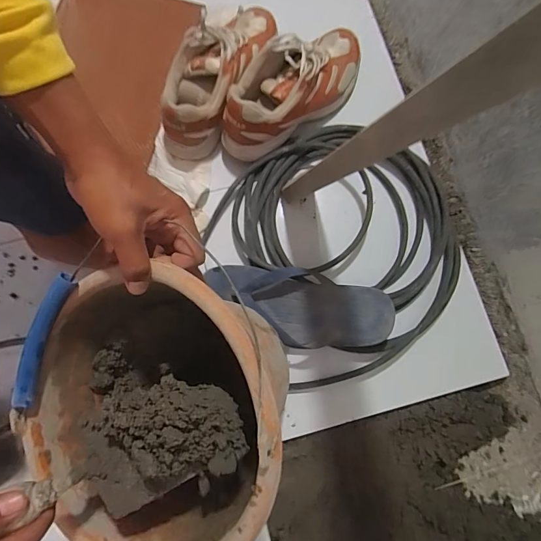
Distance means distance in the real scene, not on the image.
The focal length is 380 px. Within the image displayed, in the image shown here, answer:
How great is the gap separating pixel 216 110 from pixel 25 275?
0.393m

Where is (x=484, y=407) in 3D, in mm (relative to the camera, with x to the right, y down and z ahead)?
(311, 199, 557)

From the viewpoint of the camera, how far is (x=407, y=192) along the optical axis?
0.618 meters

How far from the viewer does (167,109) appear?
0.545m

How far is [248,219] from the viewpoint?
0.600 meters

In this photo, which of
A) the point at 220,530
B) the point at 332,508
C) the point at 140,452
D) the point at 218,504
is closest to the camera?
the point at 140,452

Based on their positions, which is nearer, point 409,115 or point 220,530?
point 409,115

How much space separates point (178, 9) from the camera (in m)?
0.690

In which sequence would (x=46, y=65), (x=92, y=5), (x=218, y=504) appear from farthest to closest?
(x=92, y=5)
(x=218, y=504)
(x=46, y=65)

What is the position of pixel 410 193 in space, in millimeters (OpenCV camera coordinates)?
(226, -125, 618)

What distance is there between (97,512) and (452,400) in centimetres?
48.3

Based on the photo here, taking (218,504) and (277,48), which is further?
(277,48)

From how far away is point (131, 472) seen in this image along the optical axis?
346 millimetres

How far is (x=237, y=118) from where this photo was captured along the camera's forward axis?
542mm

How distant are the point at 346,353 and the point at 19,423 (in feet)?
1.340

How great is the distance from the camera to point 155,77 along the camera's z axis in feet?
2.329

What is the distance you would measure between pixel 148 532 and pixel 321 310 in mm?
331

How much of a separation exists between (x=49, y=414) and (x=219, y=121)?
442 millimetres

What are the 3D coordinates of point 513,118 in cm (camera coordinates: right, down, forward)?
(31.3, -19.5, 49.0)

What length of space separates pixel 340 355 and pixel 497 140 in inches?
14.77

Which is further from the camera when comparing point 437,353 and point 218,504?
point 437,353

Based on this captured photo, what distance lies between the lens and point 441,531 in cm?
54.6

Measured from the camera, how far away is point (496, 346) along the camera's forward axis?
1.883 feet
